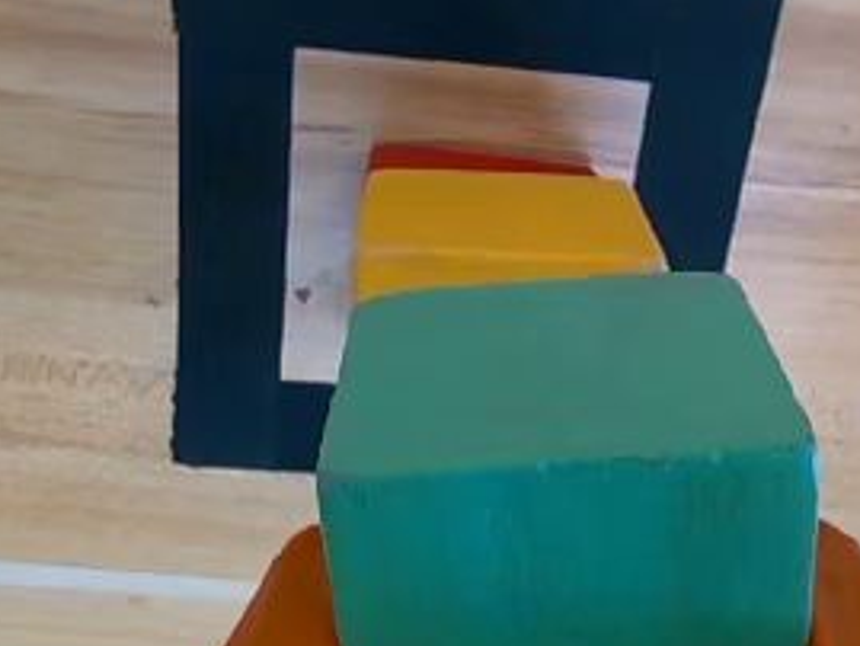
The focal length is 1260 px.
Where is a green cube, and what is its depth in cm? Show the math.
Position in the image: (567, 474)
Endpoints: (330, 571), (815, 536)
Apparent size = √((815 - 330)² + (571 - 536)²) = 486 px
Actual size ≈ 4.1 cm
Depth = focal length · actual size / apparent size = 1260 · 4.1 / 486 = 10.6 cm
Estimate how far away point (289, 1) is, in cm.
21.3
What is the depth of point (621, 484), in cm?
10.4
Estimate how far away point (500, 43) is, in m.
0.217
